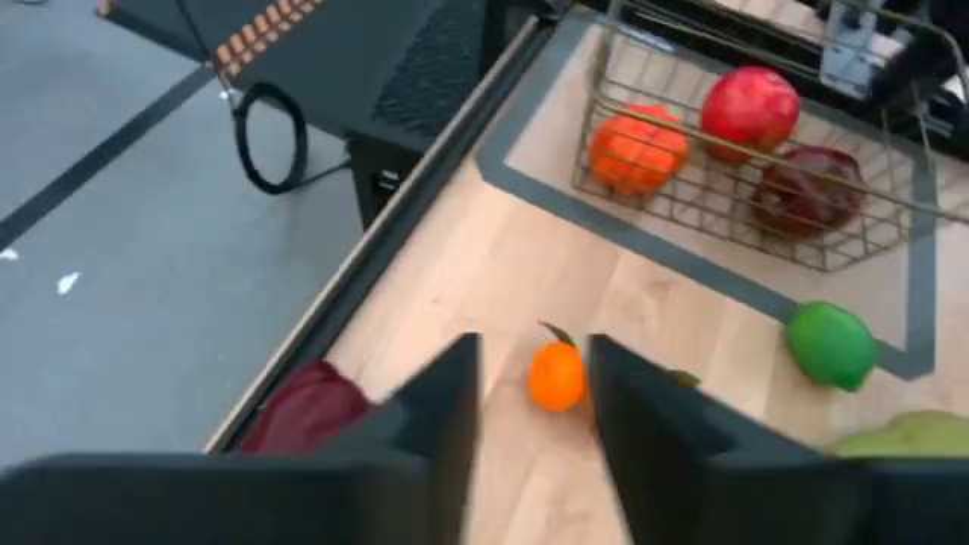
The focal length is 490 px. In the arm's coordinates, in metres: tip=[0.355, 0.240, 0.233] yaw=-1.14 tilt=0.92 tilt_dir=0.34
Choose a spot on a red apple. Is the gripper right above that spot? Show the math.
Red apple: at (751, 106)
Where the gripper would land: (463, 506)
Gap right in the image ~ 0.236 m
Gap up in the image ~ 0.309 m
Image right, in the arm's axes = (cos(yaw), sin(yaw)) = (cos(-1.14), sin(-1.14)) = (0.418, -0.909)
Image up, in the arm's axes = (-sin(yaw), cos(yaw)) = (0.909, 0.418)
Move = gap right * image right + gap up * image up = 0.236 * (0.418, -0.909) + 0.309 * (0.909, 0.418) = (0.380, -0.085) m
New position = tip + move = (0.355, 0.240) + (0.380, -0.085) = (0.735, 0.155) m
Distance to move = sqrt(0.380**2 + (-0.085)**2) = 0.389 m
Lined up (within 0.02 m)? 0.389 >= 0.02, so no
